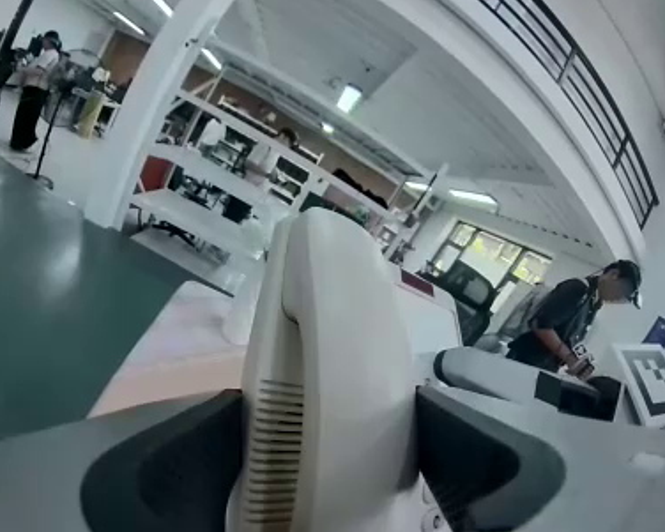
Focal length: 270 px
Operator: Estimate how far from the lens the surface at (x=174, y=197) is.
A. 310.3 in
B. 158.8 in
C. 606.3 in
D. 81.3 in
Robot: D
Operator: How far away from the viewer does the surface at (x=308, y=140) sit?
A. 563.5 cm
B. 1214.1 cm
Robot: A
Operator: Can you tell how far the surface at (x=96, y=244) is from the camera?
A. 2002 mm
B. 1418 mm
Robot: B
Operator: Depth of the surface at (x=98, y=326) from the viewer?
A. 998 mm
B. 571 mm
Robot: A
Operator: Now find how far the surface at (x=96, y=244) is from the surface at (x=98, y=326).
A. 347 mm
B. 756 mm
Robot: B
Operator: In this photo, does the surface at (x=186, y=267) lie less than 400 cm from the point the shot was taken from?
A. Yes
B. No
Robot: A
